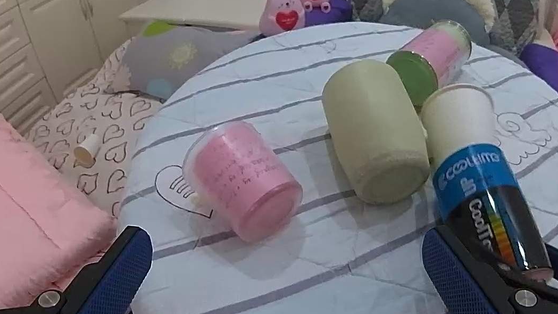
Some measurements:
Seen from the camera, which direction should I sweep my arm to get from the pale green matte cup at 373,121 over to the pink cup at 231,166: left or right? left
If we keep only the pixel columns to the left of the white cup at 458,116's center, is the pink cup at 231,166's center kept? yes
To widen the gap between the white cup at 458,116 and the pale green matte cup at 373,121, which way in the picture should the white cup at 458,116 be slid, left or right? right
